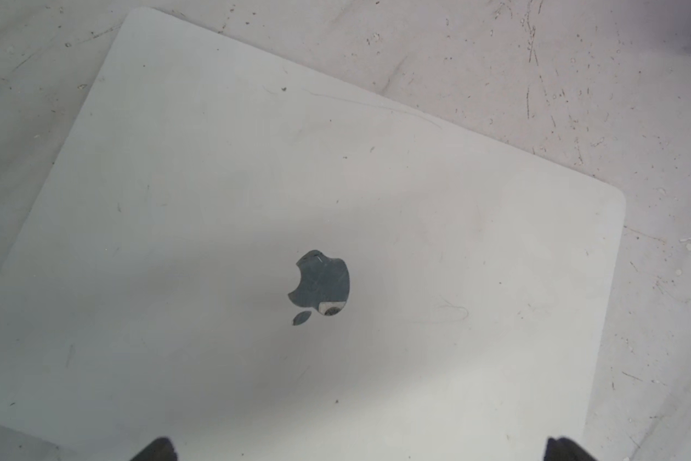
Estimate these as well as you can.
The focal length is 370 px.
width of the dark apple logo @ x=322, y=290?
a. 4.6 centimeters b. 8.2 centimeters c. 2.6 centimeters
c. 2.6 centimeters
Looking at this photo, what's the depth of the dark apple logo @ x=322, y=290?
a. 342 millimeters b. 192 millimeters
b. 192 millimeters
